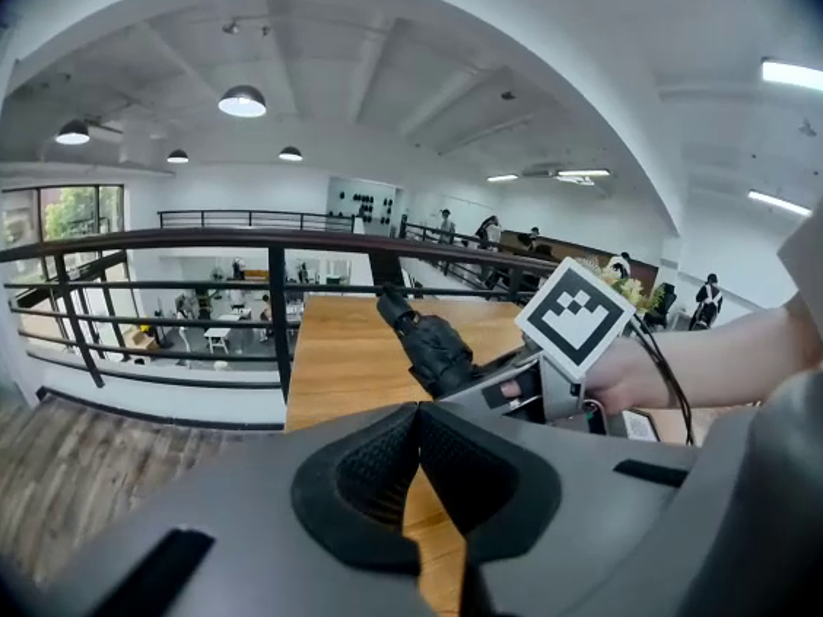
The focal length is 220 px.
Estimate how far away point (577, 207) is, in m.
5.078
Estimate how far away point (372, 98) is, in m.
3.790
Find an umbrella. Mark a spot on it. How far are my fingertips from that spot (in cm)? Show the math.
Where the fingertips would meet: at (425, 400), depth ≈ 11.0 cm
Umbrella: at (429, 344), depth ≈ 27.0 cm
Ahead = object depth - fingertip depth = 27.0 - 11.0 = 16.0 cm
Right of the fingertips ≈ 1.6 cm
Down from the fingertips ≈ 0.4 cm
Total distance = √(ahead² + right² + down²) = √(16.0² + 1.6² + 0.4²) = 16.1 cm
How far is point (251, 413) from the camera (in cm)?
90.5
